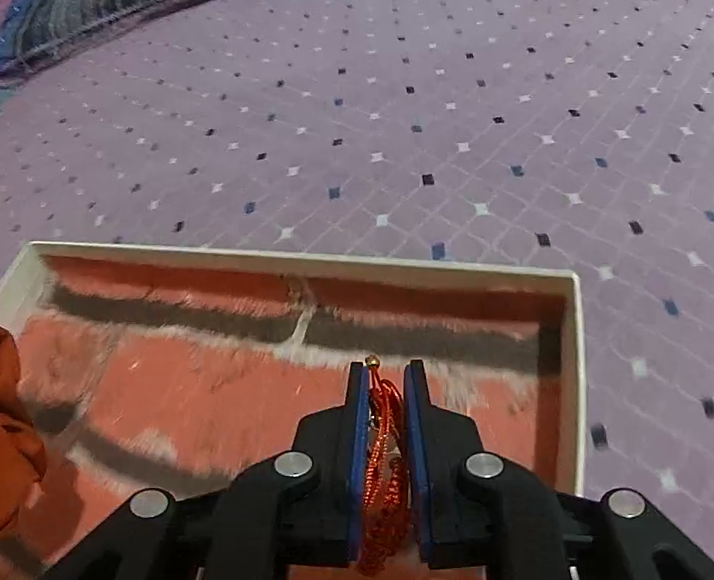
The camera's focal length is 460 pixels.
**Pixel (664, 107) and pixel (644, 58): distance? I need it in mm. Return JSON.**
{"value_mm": 79}

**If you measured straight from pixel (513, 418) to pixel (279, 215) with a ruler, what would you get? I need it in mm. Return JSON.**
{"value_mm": 169}

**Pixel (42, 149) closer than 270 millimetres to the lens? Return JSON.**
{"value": false}

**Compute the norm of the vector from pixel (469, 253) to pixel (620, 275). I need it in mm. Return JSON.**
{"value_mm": 75}

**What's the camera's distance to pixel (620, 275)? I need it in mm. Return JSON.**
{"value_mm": 194}

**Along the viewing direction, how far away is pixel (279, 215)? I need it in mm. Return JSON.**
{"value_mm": 262}

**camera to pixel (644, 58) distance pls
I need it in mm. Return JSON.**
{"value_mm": 297}

